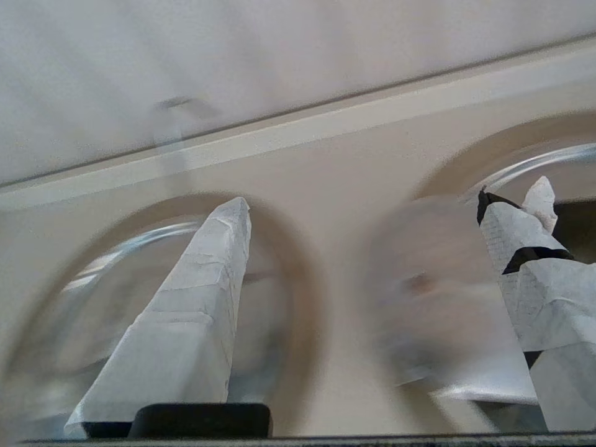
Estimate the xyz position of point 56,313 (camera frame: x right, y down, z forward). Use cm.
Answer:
(-23.7, 8.9, 41.5)

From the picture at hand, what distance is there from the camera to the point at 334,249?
32.4cm

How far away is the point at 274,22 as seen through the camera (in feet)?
1.093

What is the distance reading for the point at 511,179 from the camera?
28.7 cm

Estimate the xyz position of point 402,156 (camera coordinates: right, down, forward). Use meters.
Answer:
(0.093, -0.059, 0.347)

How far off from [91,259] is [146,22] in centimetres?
24.1

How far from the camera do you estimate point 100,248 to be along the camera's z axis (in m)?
0.436

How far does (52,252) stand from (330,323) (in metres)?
0.352

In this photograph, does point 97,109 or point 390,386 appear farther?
point 97,109

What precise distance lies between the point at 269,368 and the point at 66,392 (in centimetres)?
19.3

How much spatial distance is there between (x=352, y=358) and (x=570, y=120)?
249 millimetres

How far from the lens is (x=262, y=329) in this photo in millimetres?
310

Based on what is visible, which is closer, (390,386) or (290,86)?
(390,386)

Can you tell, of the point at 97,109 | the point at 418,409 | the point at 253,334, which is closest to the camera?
the point at 418,409

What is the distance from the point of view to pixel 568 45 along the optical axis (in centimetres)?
31.6

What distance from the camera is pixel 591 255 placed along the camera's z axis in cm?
24.3

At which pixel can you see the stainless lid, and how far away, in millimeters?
(425, 285), 278 millimeters

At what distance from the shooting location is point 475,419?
0.728ft
